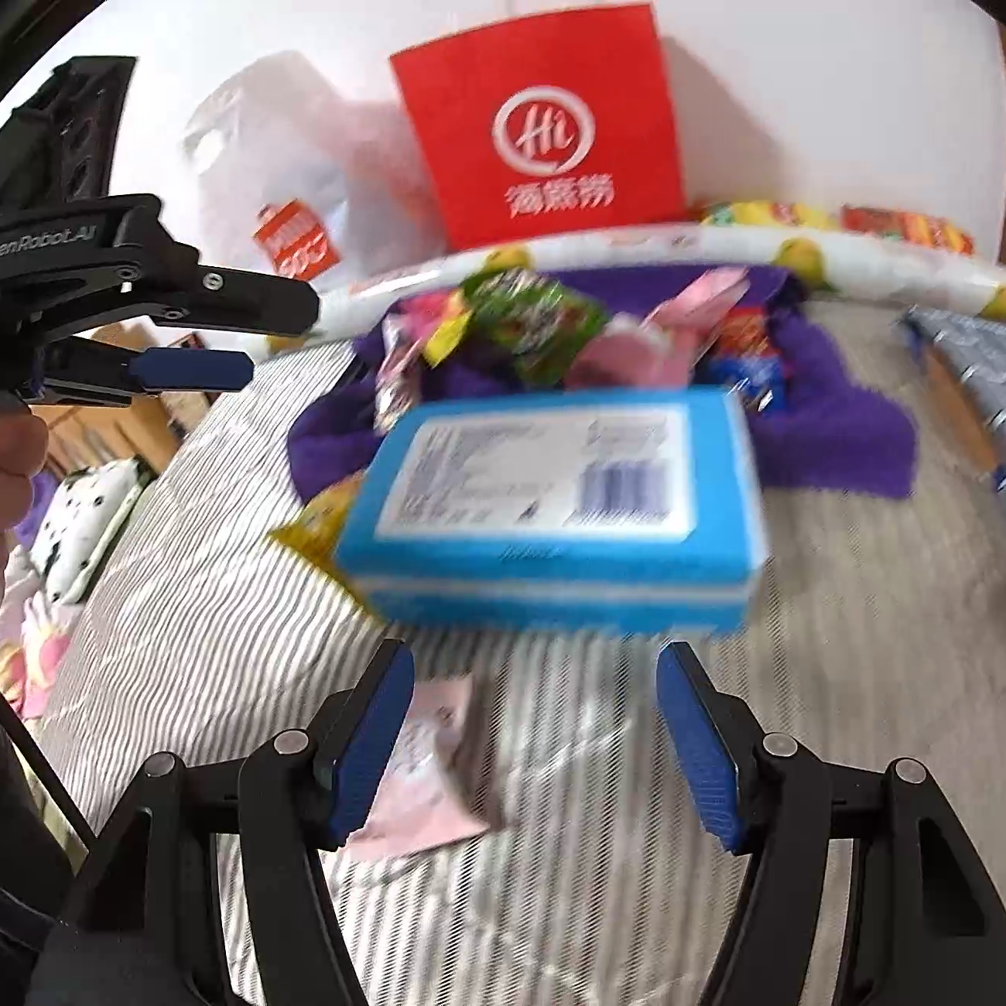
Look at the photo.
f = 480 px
the blue pack span across ... 9.8 cm
the grey-and-white striped quilted bedspread at [898, 634] range from camera ... 15.7 cm
